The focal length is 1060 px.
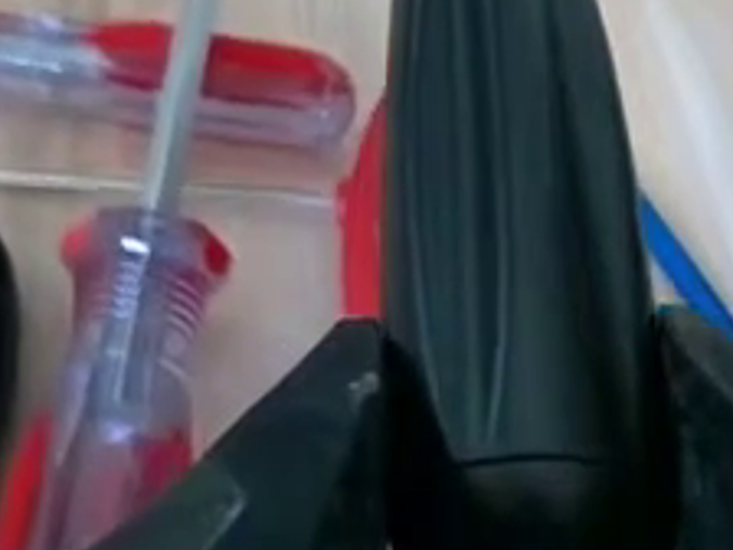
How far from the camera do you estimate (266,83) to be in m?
0.23

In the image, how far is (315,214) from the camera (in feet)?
0.76

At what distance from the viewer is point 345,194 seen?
0.23m

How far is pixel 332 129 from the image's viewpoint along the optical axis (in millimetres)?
234

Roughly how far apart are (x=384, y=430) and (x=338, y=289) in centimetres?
12.9

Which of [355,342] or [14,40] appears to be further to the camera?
[14,40]

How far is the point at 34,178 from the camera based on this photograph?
0.775 feet

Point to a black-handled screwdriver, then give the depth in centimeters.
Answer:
[505, 329], 9.4 centimeters

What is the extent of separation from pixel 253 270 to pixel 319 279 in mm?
14

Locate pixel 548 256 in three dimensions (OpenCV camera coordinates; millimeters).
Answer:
(17, -2, 98)

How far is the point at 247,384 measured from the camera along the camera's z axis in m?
0.21

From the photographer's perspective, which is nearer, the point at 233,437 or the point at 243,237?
the point at 233,437

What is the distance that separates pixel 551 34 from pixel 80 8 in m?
0.18

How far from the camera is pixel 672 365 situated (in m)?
0.10

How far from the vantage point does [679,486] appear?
0.09 m

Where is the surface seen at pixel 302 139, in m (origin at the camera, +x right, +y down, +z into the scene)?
(-0.014, -0.030, 0.234)

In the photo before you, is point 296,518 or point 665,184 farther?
point 665,184
